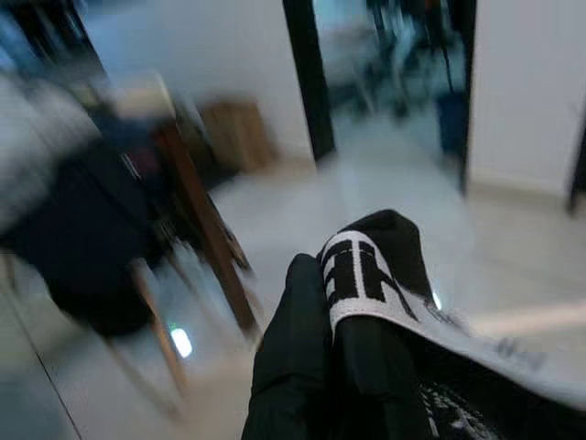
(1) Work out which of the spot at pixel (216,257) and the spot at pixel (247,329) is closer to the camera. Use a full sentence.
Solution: Of the spot at pixel (216,257) and the spot at pixel (247,329), the camera is closer to the spot at pixel (216,257).
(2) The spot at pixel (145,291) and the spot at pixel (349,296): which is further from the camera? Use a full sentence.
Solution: Of the spot at pixel (145,291) and the spot at pixel (349,296), the one sitting further away is the spot at pixel (145,291).
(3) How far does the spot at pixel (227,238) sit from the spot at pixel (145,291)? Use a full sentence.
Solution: In the real scene, the spot at pixel (145,291) and the spot at pixel (227,238) are separated by 24 cm, point to point.
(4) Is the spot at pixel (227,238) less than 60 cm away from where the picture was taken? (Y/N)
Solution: N
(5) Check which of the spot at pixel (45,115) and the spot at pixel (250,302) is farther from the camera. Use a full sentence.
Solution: Depth comparison of the spot at pixel (45,115) and the spot at pixel (250,302): the farther is the spot at pixel (250,302).
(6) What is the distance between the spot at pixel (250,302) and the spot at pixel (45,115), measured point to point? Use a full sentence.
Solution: From the spot at pixel (250,302) to the spot at pixel (45,115) it is 82 cm.
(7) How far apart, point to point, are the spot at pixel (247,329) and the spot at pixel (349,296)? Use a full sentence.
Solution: Measured point to point, the spot at pixel (247,329) and the spot at pixel (349,296) are 108 cm apart.
